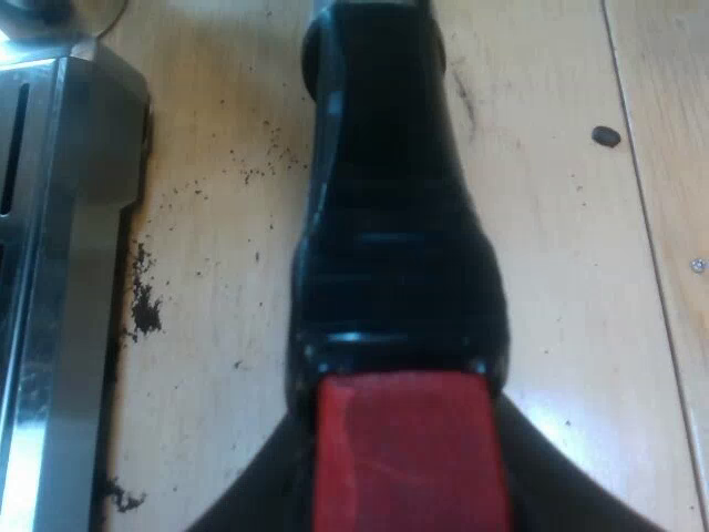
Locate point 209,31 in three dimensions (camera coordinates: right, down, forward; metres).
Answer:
(-0.085, -0.140, 0.376)

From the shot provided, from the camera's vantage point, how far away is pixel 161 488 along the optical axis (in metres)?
0.285

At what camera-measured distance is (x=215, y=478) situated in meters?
0.281

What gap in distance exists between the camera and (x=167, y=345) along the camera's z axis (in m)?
0.309

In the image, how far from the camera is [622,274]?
0.934 feet

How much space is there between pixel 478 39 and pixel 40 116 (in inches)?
8.28

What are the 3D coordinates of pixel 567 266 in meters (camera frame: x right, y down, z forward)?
(0.088, -0.007, 0.290)

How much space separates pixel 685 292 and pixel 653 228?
0.030 meters

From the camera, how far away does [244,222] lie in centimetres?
32.6

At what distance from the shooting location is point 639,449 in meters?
0.259

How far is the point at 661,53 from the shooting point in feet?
1.049

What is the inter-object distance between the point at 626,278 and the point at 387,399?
8.91 inches

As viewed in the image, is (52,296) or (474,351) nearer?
(474,351)

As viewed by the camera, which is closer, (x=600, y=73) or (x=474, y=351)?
(x=474, y=351)

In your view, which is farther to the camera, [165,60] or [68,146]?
[165,60]

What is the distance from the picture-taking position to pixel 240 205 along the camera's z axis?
1.084 ft

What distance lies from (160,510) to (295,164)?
170 mm
